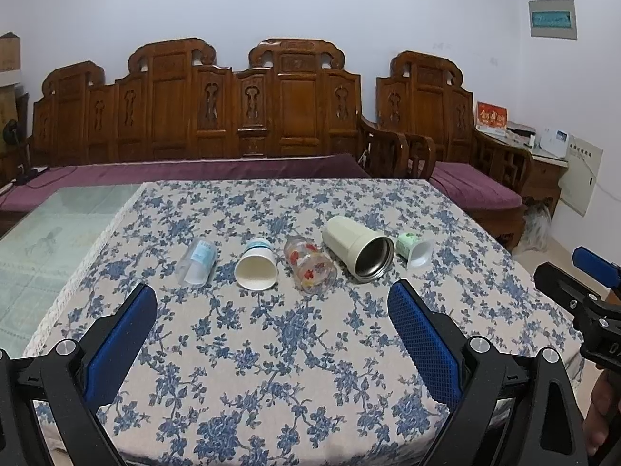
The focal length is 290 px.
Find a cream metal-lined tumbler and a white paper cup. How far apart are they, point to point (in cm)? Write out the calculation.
Cream metal-lined tumbler: pixel (359, 247), depth ≈ 46.7 cm
White paper cup: pixel (256, 269), depth ≈ 47.2 cm
Gap across the image ≈ 17.3 cm
Depth gap = 47.2 − 46.7 = 0.5 cm
Total distance = √(gap across the image² + depth gap²) = √(17.3² + 0.5²) = 17.3 cm
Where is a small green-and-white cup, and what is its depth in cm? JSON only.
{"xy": [414, 250], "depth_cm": 51.3}
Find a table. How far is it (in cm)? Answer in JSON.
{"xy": [273, 355], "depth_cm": 35.9}
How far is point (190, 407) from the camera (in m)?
0.28
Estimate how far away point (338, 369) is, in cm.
33.6
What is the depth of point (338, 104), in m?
1.51
